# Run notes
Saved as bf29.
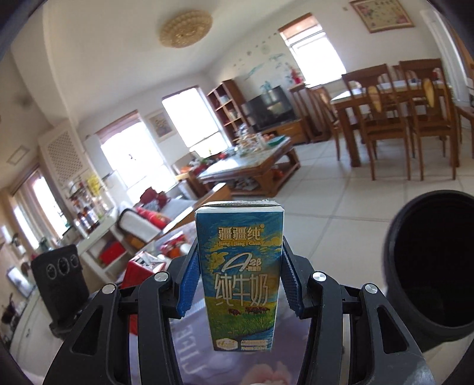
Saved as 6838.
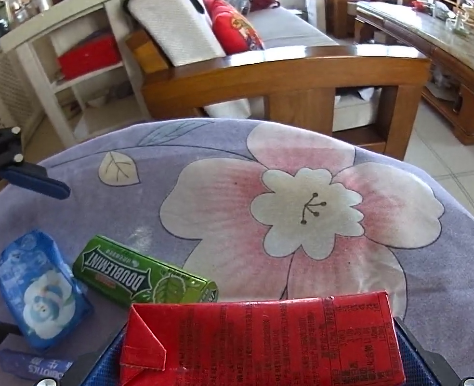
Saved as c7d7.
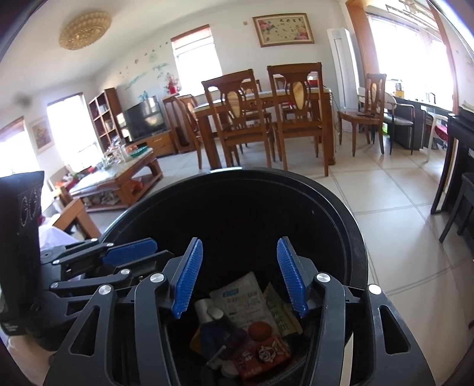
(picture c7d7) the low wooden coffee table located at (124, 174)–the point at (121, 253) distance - 1.94 m
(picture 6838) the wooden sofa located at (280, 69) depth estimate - 0.73 m
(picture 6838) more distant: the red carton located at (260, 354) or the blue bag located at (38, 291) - The blue bag
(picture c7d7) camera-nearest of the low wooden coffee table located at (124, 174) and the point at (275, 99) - The point at (275, 99)
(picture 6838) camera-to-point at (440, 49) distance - 1.20 m
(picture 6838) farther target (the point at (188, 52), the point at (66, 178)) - The point at (188, 52)
